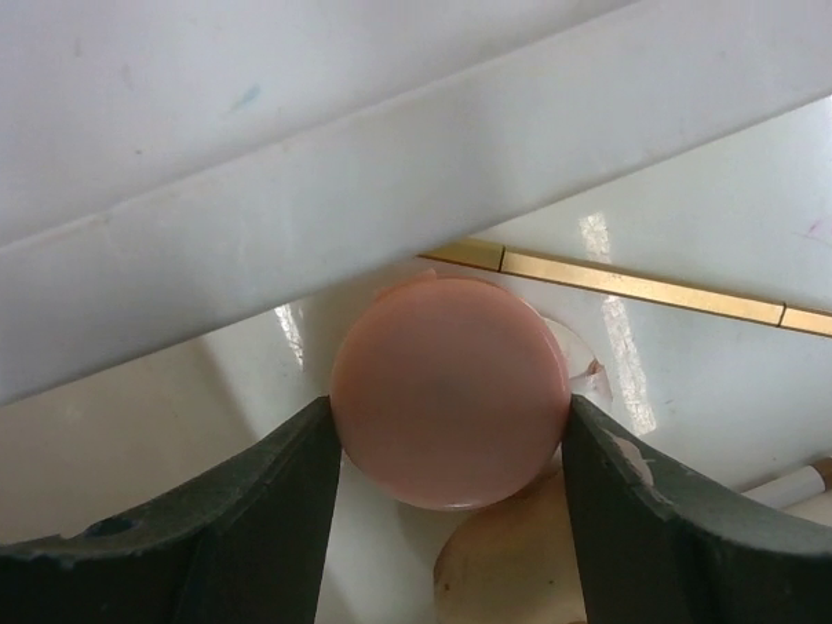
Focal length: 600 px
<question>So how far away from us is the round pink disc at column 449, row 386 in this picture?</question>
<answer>129 mm</answer>
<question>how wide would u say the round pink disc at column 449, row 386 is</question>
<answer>52 mm</answer>
